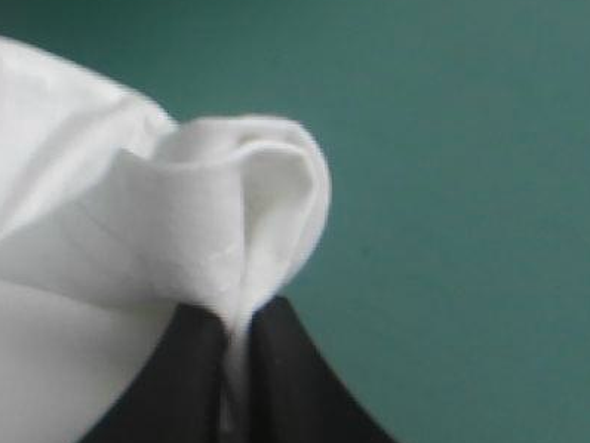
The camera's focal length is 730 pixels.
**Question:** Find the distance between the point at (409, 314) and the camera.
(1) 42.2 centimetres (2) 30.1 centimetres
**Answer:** (2) 30.1 centimetres

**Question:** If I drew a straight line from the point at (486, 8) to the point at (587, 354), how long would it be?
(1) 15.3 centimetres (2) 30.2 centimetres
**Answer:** (1) 15.3 centimetres

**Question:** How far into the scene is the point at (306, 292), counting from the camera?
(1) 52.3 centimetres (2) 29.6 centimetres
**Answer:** (2) 29.6 centimetres

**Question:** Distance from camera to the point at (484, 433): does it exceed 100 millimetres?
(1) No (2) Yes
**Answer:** (2) Yes

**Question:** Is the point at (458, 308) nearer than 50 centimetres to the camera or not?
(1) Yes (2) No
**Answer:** (1) Yes

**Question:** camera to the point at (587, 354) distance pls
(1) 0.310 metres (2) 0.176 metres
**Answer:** (1) 0.310 metres

